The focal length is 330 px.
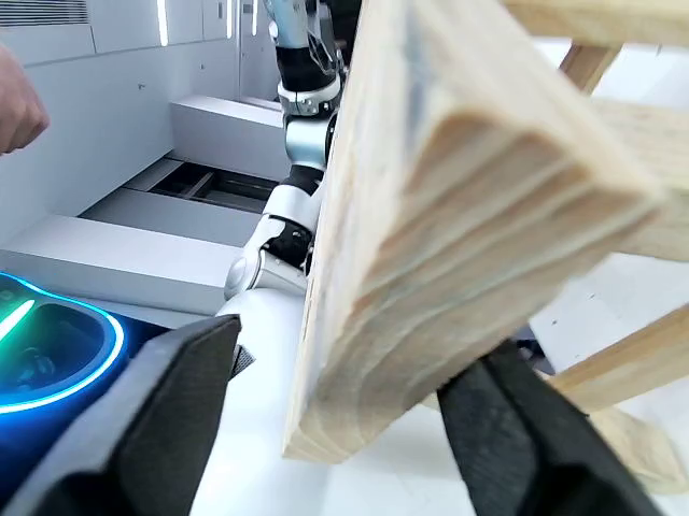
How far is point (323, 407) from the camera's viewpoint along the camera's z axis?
8.9 cm

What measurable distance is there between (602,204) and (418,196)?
0.023 m

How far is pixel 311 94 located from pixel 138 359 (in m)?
0.384

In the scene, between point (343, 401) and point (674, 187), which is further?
point (343, 401)

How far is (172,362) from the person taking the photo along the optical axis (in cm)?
6.7

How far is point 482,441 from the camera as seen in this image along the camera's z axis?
2.60 inches

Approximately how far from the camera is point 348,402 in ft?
0.277

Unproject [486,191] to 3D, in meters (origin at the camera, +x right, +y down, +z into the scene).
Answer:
(0.019, -0.012, 0.042)

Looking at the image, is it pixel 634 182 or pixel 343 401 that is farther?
pixel 343 401

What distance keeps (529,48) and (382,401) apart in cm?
7.8

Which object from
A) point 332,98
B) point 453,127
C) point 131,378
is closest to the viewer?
point 453,127

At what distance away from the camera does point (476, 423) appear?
0.221ft

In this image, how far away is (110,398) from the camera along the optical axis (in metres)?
0.059

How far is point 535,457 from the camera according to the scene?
0.053 meters

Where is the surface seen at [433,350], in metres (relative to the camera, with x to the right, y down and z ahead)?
(0.019, 0.014, 0.068)

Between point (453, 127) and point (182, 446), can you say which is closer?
point (453, 127)

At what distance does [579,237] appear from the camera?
4.8 cm

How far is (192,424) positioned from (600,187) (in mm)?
83

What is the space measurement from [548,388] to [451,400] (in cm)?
2.0

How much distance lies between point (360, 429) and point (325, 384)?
0.028 meters

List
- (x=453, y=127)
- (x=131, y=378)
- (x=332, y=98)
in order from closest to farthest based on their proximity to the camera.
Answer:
(x=453, y=127), (x=131, y=378), (x=332, y=98)

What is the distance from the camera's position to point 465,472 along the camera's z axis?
72 mm

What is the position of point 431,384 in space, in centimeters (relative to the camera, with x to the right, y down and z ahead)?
(2.1, 2.3, 7.5)
